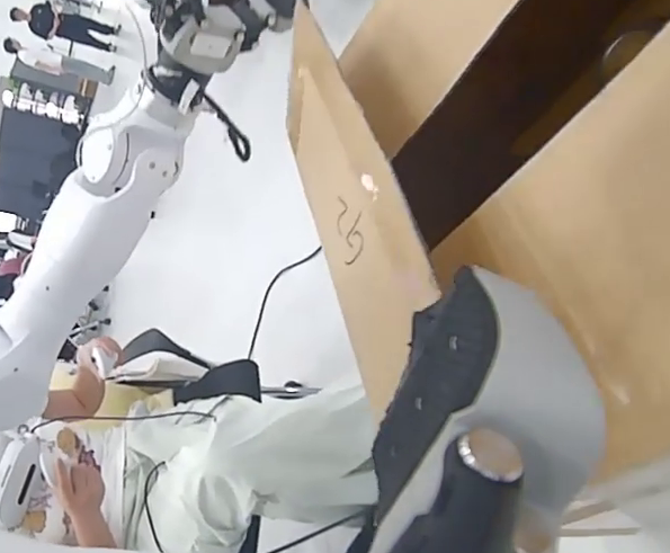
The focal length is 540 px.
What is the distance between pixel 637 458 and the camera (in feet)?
0.71

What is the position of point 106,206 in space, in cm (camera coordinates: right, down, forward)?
(-24.4, -7.4, 53.6)

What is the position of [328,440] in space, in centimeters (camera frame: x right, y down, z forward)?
(-1.5, 25.1, 83.4)

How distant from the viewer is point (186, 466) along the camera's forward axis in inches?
32.41

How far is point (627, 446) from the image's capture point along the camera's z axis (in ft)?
0.72

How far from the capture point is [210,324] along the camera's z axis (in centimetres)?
249.2

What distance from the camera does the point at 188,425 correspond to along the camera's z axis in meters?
0.96

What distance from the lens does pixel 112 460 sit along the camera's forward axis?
3.304 feet

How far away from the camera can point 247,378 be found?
3.702 ft

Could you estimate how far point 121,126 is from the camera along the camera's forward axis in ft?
1.68

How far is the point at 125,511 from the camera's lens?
941 mm

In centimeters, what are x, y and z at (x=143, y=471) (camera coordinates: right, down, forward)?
(-35.8, 37.4, 95.5)

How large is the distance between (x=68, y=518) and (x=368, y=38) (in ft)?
3.26
